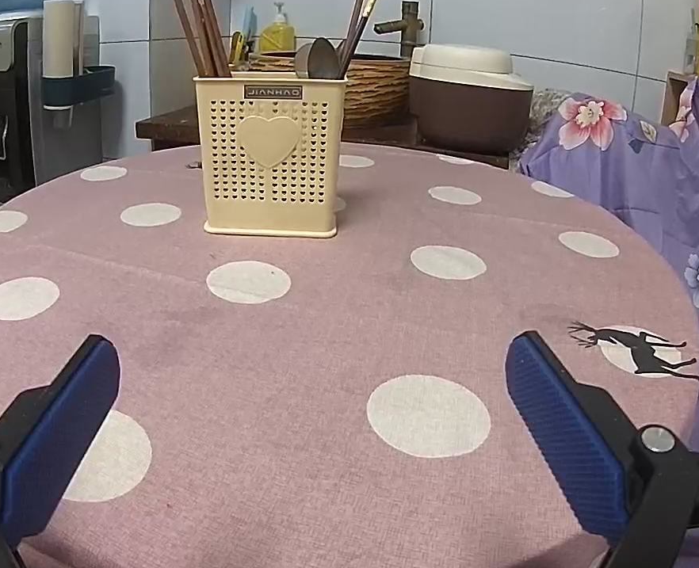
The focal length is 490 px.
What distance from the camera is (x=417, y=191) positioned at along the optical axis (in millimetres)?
625

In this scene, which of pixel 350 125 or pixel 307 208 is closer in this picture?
pixel 307 208

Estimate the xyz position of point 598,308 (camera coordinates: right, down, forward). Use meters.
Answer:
(0.212, 0.028, 0.379)

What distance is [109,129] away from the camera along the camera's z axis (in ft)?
3.515

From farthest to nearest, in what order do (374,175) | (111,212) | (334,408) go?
(374,175) → (111,212) → (334,408)

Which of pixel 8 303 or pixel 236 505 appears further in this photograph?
pixel 8 303

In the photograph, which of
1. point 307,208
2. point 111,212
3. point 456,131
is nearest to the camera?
point 307,208

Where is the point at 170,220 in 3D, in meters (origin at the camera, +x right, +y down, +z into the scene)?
(-0.192, -0.065, 0.497)

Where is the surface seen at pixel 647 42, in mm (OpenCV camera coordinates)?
(835, -609, 1028)

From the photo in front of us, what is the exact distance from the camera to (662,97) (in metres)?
1.086

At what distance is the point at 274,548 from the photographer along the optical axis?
0.190m

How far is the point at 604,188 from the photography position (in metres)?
0.751

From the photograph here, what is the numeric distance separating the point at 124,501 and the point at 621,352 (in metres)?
0.333

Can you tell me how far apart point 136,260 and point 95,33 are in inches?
35.02

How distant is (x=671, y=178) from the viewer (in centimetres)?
75.8

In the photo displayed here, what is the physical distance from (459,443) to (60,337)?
26.9cm

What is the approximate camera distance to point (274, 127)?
0.424 metres

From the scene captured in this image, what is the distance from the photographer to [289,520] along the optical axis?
0.205 metres

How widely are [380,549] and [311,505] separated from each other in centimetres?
4.0

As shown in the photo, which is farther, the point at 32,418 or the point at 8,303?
the point at 8,303

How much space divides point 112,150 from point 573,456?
1.254 metres

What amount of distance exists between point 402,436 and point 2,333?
284 mm

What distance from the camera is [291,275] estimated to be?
0.413 meters
